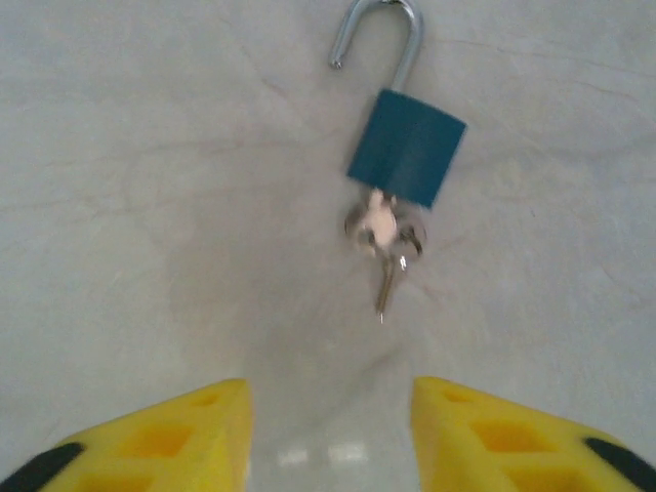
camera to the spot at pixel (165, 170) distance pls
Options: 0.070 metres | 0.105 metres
0.105 metres
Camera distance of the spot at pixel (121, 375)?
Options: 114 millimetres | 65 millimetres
114 millimetres
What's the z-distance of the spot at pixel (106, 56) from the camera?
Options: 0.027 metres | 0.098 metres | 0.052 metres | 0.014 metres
0.098 metres
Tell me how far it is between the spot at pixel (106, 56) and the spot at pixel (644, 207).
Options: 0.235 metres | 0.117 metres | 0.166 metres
0.166 metres
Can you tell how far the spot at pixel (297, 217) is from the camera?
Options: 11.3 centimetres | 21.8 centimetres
11.3 centimetres
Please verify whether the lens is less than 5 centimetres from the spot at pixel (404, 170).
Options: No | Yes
No
